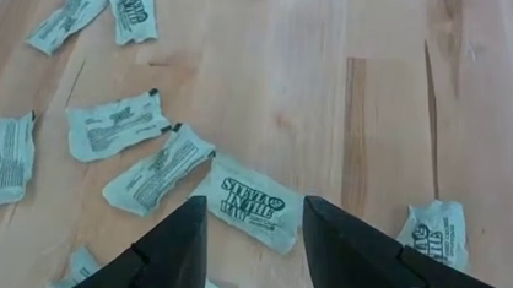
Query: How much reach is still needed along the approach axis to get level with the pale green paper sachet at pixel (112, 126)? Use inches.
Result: 4.9 inches
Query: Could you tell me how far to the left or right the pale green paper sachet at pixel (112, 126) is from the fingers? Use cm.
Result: left 7.6 centimeters
